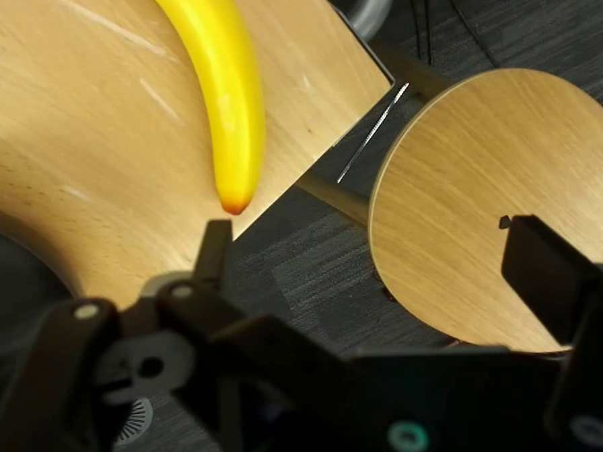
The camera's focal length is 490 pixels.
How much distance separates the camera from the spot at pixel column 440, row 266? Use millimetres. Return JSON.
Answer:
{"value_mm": 580}
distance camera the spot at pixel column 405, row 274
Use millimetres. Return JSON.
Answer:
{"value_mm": 572}
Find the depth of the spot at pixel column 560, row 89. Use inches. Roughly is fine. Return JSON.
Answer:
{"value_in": 21}
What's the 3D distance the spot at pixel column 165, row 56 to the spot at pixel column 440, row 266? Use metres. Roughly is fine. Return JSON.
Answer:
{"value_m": 0.39}
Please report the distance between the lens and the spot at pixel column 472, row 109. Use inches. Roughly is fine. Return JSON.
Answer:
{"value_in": 21}
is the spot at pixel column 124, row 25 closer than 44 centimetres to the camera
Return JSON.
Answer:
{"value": true}
